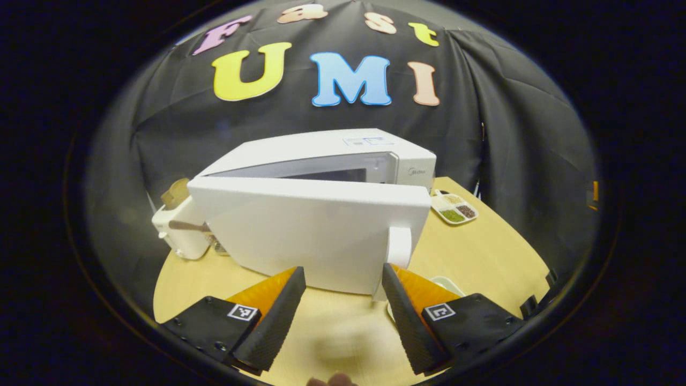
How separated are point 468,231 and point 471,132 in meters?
0.760

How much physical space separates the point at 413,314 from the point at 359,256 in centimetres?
13.4

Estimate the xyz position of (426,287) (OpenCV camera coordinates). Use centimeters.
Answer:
(5.9, 7.4, 9.5)

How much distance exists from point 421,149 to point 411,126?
2.029ft

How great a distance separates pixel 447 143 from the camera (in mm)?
837

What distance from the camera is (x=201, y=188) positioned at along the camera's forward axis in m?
0.186

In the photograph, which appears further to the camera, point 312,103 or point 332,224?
point 312,103

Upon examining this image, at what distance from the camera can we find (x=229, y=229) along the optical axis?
229mm

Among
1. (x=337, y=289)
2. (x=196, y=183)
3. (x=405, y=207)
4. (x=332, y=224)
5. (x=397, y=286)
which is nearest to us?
(x=397, y=286)

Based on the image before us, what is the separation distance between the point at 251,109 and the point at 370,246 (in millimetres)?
732

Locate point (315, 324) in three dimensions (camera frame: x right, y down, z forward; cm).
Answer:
(-5.2, 27.0, 22.7)

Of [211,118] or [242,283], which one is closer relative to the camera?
[242,283]

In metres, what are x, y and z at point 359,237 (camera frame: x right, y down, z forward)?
(0.017, 0.050, 0.177)

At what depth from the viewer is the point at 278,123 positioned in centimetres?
63.2

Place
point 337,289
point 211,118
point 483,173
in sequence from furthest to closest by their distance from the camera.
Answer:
point 483,173
point 211,118
point 337,289

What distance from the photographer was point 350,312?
25.2 centimetres

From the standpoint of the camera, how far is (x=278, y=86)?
1.758ft

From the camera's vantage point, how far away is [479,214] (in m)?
0.499

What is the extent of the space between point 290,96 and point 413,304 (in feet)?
2.588

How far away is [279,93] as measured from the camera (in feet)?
1.817

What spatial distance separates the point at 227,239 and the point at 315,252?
0.603 feet

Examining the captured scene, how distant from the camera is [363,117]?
2.333 feet

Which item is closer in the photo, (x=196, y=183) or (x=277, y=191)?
(x=277, y=191)
